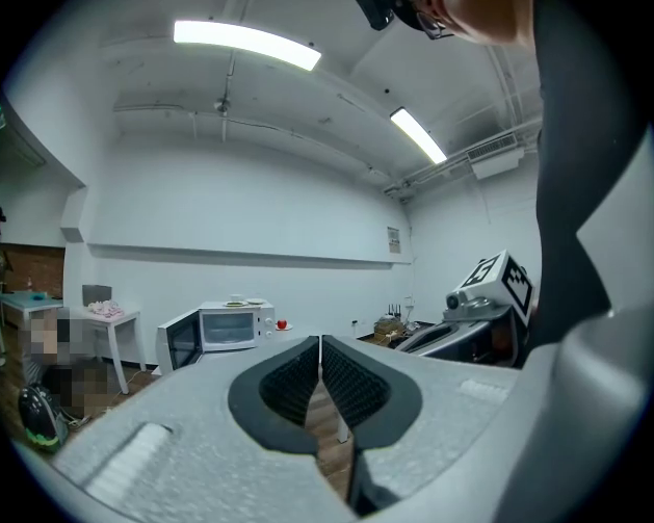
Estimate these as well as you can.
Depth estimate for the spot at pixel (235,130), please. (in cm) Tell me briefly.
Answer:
160 cm from the camera.
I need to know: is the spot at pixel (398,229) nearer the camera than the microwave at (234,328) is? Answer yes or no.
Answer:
no
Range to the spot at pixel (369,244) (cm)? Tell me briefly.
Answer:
Roughly 286 cm.
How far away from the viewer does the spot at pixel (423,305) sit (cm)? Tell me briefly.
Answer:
Estimated at 322 cm.
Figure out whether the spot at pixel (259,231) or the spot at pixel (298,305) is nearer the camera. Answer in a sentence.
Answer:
It looks like the spot at pixel (259,231) is nearer.
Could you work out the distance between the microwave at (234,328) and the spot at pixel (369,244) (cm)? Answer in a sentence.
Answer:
The distance is about 251 cm.
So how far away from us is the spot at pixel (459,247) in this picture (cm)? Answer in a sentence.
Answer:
The spot at pixel (459,247) sits about 267 cm away.
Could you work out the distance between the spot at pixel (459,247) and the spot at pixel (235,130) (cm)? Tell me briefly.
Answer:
Roughly 438 cm in a straight line.
